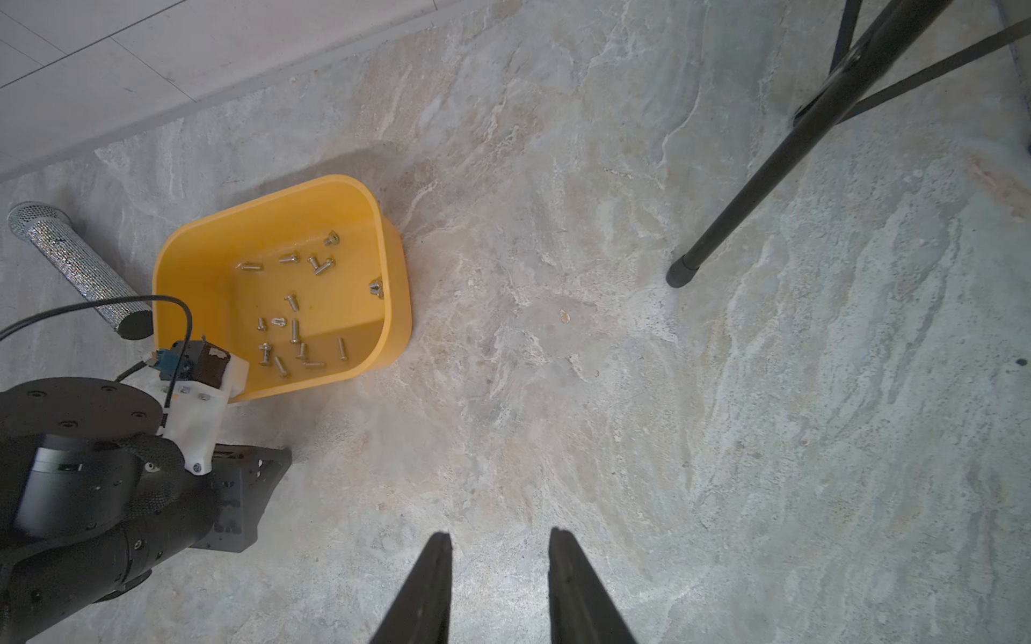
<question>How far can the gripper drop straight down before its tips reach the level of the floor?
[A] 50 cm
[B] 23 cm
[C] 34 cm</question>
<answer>B</answer>
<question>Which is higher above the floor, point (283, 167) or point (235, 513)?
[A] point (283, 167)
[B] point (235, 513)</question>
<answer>B</answer>
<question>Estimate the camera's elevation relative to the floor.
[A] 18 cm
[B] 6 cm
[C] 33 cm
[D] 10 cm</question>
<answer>C</answer>
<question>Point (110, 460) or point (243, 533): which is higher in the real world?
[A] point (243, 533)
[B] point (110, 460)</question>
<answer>B</answer>
